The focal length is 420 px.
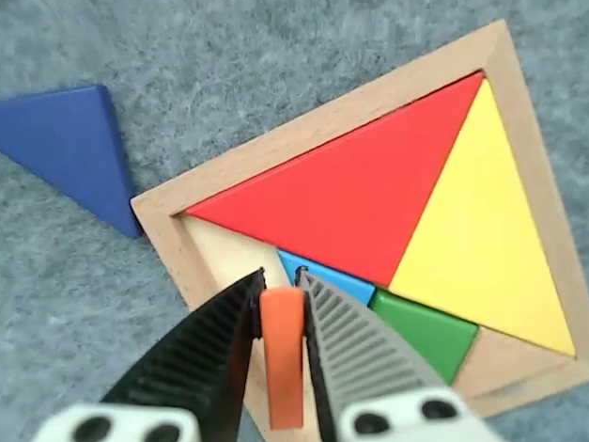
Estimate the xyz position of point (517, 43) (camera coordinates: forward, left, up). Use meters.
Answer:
(0.124, -0.065, 0.052)

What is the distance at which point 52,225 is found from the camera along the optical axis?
0.141m

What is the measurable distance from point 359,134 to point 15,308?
132 mm

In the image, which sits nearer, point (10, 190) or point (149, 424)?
point (149, 424)

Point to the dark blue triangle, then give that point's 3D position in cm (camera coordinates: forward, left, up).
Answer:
[69, 146], at (12.5, 6.6, 2.2)

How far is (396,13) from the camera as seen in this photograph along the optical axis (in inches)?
4.84

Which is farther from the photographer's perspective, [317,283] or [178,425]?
[317,283]

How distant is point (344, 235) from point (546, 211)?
0.061m

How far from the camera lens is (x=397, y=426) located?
0.233ft

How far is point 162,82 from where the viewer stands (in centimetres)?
12.9

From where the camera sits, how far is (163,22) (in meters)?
0.124

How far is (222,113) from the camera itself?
0.131m

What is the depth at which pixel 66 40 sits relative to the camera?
0.414 feet

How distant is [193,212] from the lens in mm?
129

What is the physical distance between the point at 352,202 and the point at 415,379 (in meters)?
0.058

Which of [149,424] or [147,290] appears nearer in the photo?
[149,424]

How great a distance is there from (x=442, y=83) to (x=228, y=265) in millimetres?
86

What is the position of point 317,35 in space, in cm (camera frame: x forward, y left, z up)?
(12.5, -0.7, 5.4)
